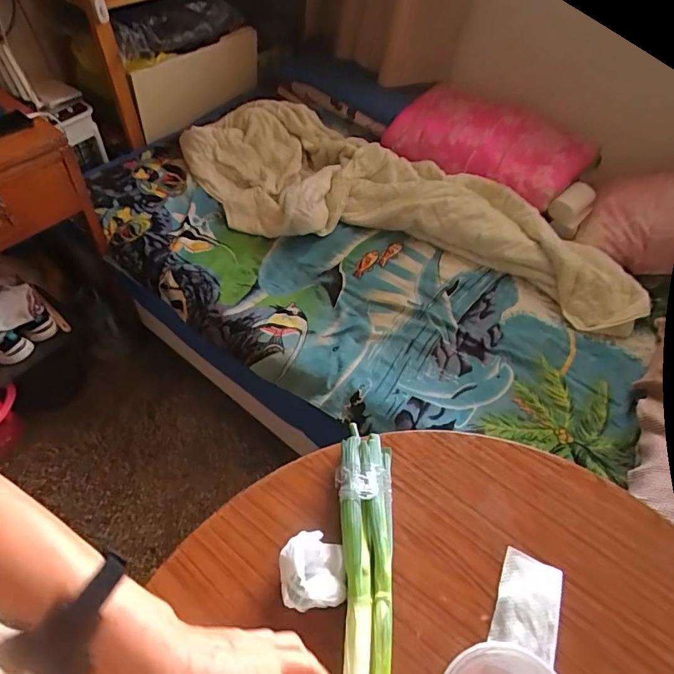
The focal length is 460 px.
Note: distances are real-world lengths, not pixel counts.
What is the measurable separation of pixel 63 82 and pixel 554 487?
1.702 meters

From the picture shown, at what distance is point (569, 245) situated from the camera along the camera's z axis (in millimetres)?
1186

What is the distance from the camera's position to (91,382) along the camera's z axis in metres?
1.460

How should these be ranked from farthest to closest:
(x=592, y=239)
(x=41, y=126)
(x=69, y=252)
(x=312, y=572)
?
(x=69, y=252)
(x=592, y=239)
(x=41, y=126)
(x=312, y=572)

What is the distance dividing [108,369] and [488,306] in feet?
3.886

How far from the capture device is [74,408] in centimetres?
140.2

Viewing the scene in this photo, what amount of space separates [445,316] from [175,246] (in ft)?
2.423

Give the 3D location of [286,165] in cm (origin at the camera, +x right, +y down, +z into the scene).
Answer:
(-15.7, -53.6, 143.8)

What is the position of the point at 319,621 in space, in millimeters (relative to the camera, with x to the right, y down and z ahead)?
(-20, 312, 506)

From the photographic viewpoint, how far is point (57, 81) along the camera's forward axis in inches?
55.97

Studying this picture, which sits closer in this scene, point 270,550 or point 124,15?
point 270,550

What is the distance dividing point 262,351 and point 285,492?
536 millimetres

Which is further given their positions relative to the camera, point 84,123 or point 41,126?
point 84,123

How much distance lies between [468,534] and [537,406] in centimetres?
53.5

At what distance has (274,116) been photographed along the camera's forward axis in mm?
1389

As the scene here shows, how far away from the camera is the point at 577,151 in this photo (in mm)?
1300

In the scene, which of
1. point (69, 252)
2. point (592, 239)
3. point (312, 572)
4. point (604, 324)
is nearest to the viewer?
point (312, 572)

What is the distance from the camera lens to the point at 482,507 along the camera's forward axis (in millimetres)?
619

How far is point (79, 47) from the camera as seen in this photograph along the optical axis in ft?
4.179

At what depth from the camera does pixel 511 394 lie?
3.477ft

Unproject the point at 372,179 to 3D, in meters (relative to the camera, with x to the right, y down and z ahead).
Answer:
(0.105, -0.469, 1.374)

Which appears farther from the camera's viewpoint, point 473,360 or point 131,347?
point 131,347

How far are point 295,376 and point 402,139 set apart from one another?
2.770 feet
